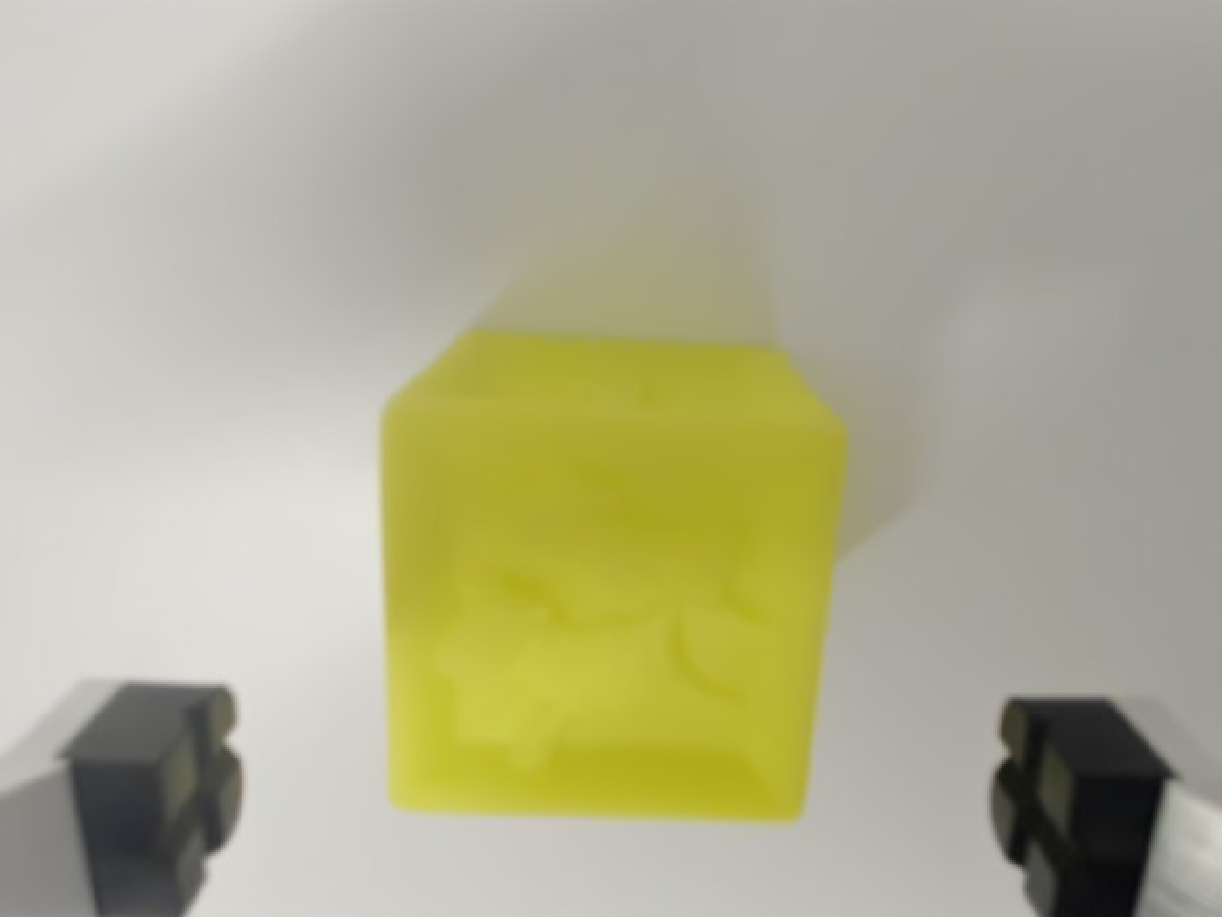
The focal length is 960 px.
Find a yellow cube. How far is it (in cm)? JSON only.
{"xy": [613, 511], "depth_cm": 11.3}
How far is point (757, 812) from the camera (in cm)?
12.3
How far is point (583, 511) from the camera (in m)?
0.11
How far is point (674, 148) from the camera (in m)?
0.15
